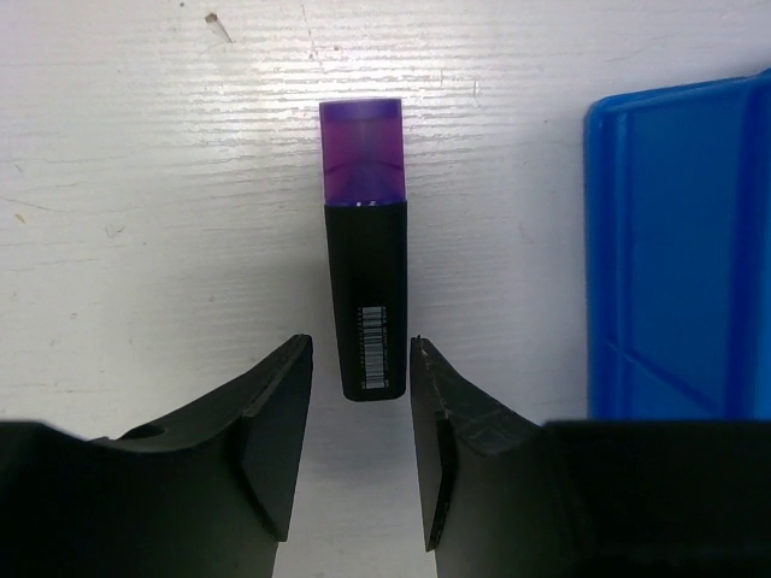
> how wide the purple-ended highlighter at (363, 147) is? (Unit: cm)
3 cm.
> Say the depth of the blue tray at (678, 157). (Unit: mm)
123 mm.
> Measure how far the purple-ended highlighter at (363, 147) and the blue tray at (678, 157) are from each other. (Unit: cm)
9 cm.
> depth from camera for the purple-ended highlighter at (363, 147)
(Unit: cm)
15 cm.
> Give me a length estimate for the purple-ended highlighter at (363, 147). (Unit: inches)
4 in.
